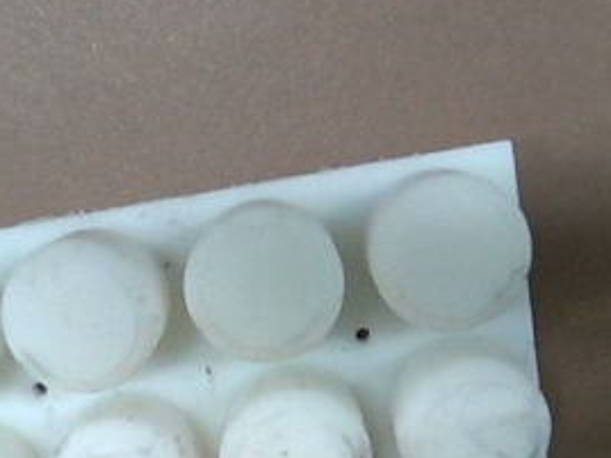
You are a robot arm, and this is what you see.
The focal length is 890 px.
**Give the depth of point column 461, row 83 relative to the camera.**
16.3 centimetres.

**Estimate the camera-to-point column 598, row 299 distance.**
17.0 centimetres.

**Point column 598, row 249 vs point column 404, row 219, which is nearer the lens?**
Point column 404, row 219.

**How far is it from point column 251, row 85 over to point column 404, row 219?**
4.2 centimetres.

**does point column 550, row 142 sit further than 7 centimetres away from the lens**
Yep.

